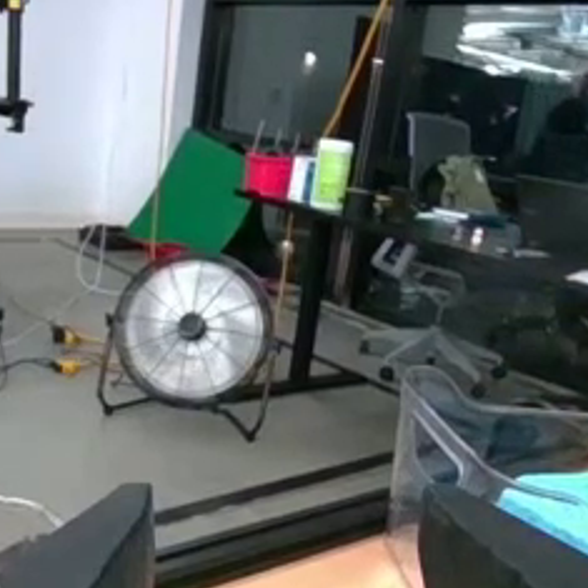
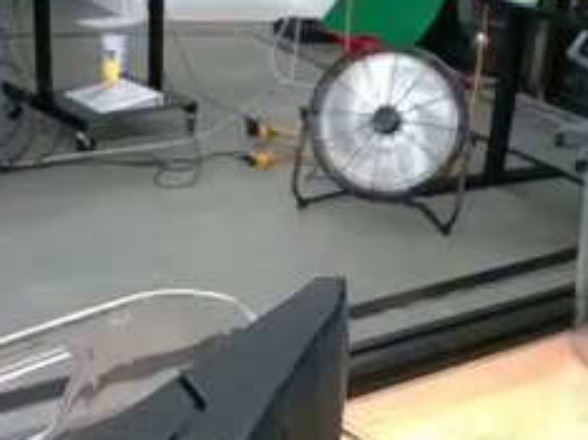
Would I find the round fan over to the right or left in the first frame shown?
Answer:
left
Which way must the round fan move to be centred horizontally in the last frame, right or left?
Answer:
left
